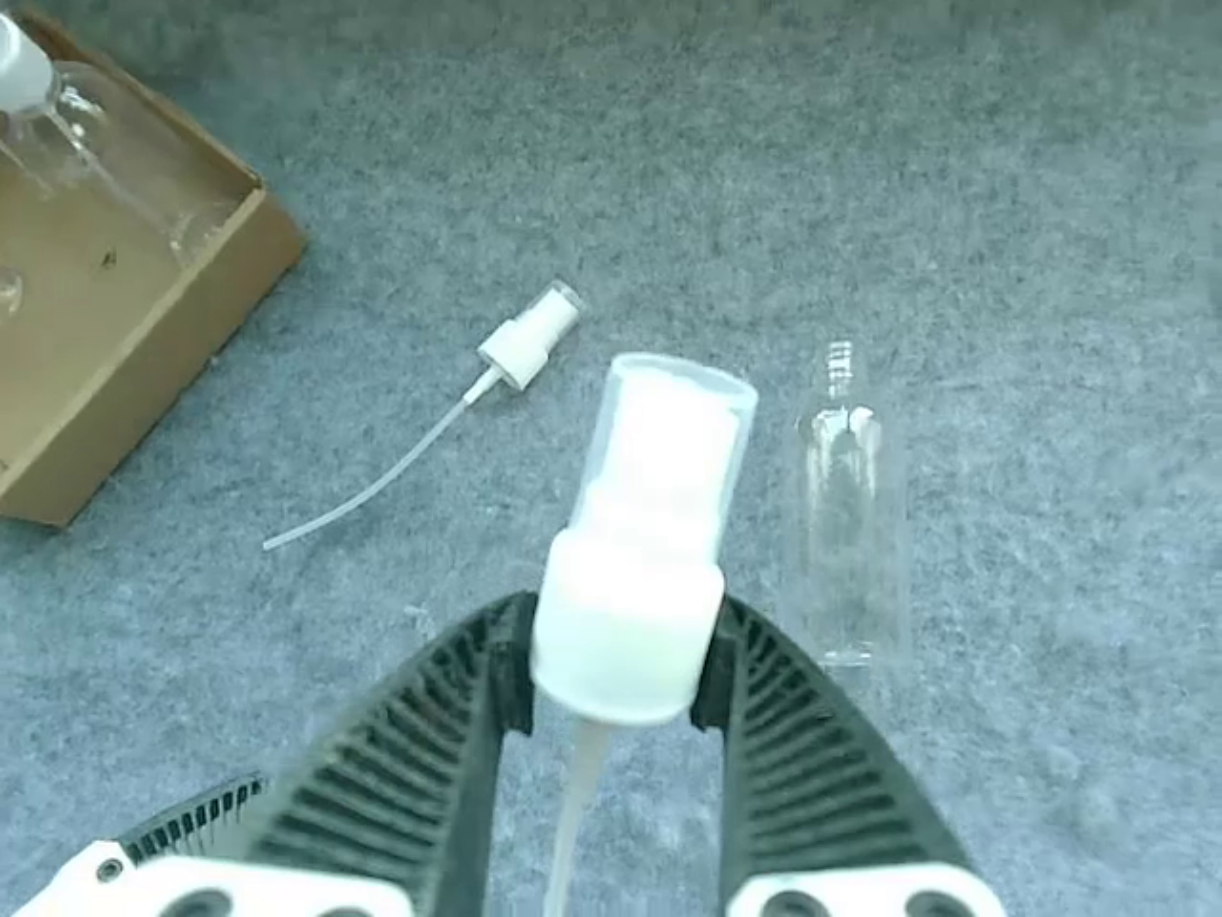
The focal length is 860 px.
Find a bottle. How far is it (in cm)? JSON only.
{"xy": [79, 128], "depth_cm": 26.9}
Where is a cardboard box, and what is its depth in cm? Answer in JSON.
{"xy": [107, 285], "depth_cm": 35.9}
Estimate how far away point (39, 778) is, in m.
0.318
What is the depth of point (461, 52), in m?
0.368
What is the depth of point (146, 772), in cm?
31.5
